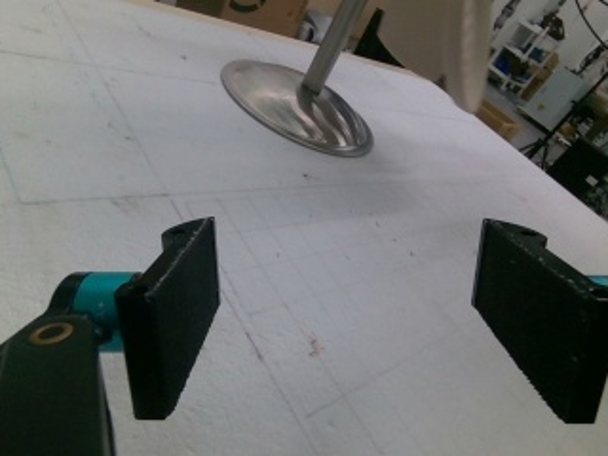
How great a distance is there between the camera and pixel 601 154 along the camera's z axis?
2.73 meters

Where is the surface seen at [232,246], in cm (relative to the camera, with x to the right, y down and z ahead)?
(-3.6, 0.9, 20.6)

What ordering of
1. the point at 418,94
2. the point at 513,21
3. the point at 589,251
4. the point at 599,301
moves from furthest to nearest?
the point at 513,21
the point at 418,94
the point at 589,251
the point at 599,301

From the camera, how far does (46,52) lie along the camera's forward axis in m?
0.26

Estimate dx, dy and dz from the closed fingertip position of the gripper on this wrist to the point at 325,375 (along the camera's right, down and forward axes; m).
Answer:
(-0.002, 0.056, 0.061)

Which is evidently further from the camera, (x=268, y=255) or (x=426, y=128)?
(x=426, y=128)

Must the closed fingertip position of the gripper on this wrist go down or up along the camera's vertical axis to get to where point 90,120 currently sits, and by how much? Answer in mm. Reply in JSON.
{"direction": "up", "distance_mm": 66}

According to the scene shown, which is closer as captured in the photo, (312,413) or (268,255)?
(312,413)

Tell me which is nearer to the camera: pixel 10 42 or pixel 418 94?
pixel 10 42

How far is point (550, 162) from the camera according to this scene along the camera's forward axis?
120.44 inches

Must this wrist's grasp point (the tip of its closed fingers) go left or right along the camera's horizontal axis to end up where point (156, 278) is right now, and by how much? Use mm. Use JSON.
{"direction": "left", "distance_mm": 37}

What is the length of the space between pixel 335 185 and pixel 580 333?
0.782 ft

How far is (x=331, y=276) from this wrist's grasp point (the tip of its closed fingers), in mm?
112

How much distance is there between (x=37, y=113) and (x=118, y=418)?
171 millimetres

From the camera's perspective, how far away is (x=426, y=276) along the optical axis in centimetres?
26.5

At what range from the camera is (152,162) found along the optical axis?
22.7 centimetres

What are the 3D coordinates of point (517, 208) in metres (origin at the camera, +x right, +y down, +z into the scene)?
(0.235, -0.022, 0.449)

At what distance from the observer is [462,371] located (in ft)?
0.70

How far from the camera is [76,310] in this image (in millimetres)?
73

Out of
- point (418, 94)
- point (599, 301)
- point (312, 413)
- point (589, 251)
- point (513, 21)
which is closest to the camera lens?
point (599, 301)

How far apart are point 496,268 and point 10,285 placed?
154 millimetres

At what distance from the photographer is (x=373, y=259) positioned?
252mm

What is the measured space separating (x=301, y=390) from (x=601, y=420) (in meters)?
0.19

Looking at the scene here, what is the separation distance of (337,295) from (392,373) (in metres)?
0.05

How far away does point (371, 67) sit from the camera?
64.0cm

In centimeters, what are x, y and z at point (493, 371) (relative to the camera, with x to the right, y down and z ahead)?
(10.3, 7.9, 22.3)

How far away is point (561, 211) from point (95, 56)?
1.776 feet
